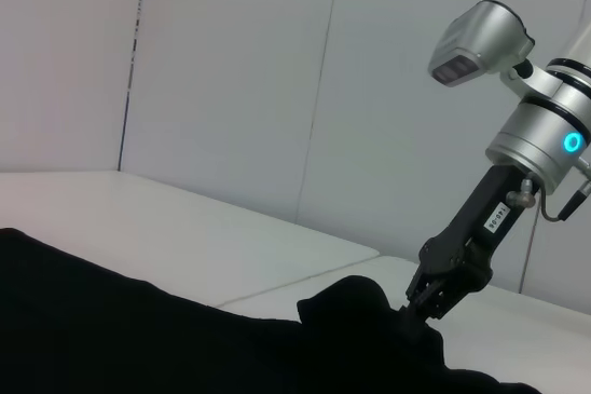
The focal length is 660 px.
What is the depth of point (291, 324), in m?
0.567
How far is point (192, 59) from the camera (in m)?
1.086
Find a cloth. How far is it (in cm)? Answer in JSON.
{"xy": [97, 343], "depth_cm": 49.6}
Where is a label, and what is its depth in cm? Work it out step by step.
Position in the image: (502, 211)
Opposite edges: (489, 229), (505, 205)
Size in pixels = √((505 - 489)² + (229 - 205)²) = 29 px
Real size ≈ 2.3 cm
Depth = focal length × real size / size in pixels = 660 × 2.3 / 29 = 52.3 cm
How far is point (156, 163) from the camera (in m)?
1.134
